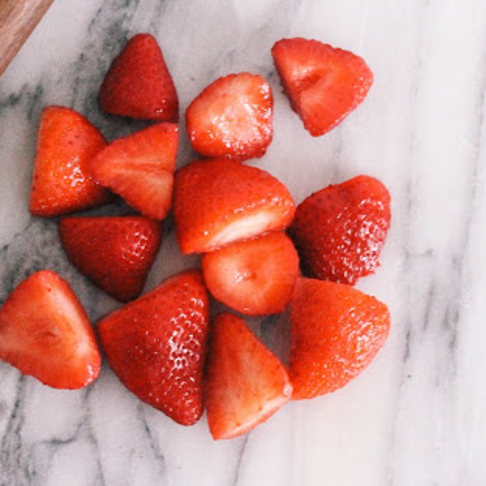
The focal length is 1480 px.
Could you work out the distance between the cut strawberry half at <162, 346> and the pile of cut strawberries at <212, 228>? 3.6 centimeters
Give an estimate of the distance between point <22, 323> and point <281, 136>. 9.7 centimeters
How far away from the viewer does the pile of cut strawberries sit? 41.5 centimeters
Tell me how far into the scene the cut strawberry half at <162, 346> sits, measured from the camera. 41.3 centimeters
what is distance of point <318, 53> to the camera 43.6 centimeters
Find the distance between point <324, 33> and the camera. 45.0 centimeters
